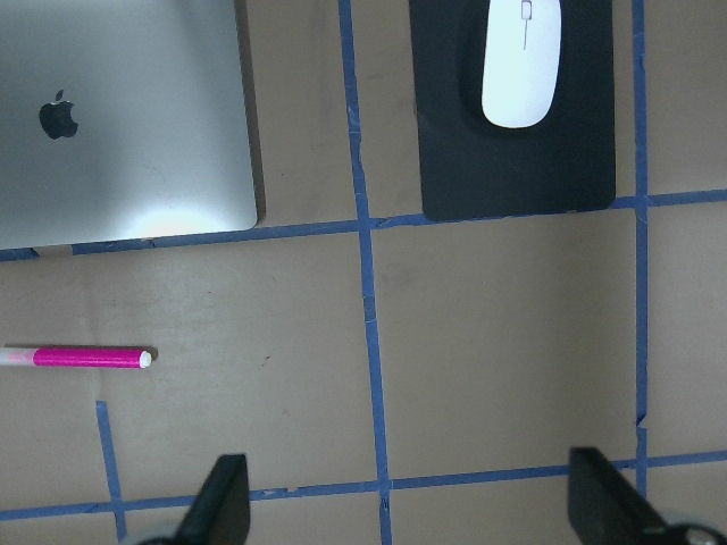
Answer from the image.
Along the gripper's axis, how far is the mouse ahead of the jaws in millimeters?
About 276 millimeters
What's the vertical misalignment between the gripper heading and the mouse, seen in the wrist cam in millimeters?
Up: 219 millimeters
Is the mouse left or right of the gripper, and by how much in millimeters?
Right: 110 millimeters
